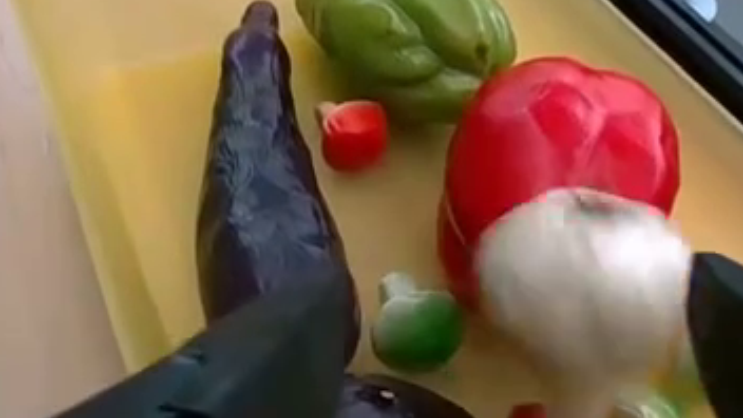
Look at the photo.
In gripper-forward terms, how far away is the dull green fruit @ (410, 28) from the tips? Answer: approximately 6.1 inches
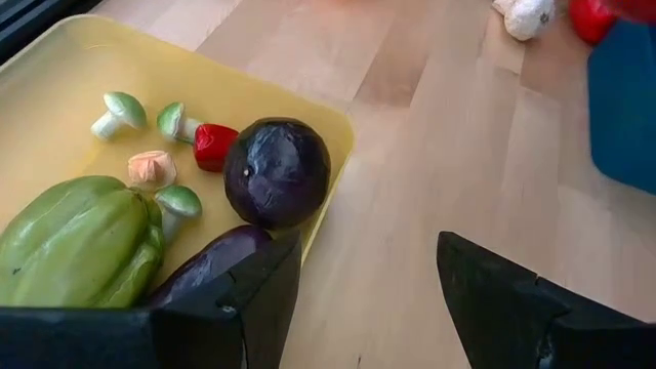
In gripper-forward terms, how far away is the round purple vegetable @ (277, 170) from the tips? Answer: approximately 2.9 inches
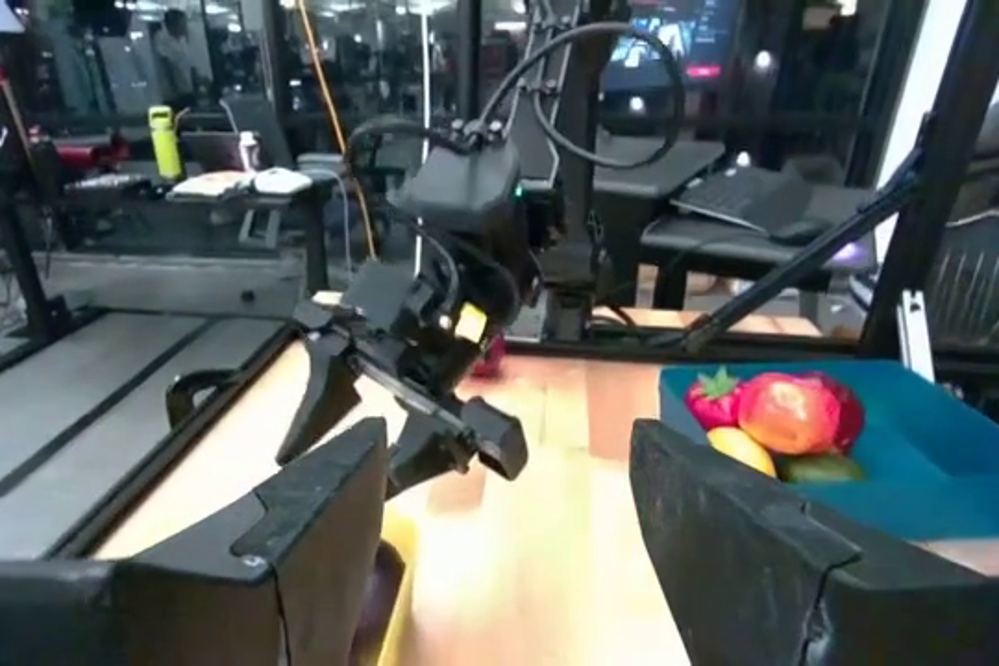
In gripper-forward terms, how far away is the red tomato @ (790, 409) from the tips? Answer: approximately 13.0 inches
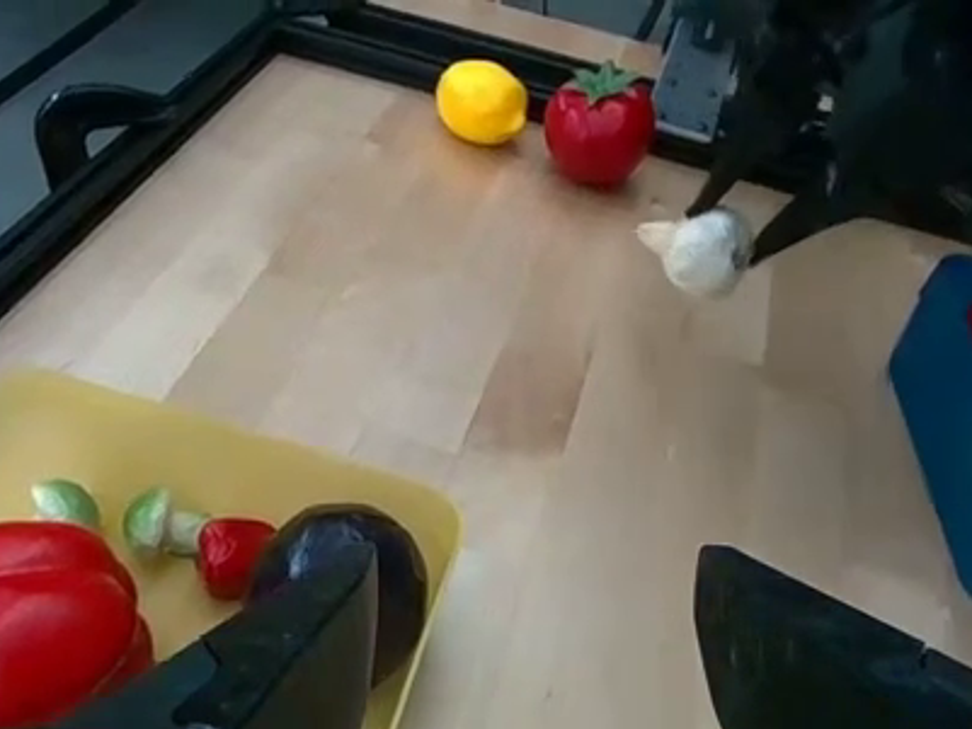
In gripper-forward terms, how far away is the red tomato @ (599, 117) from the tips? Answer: approximately 16.9 inches
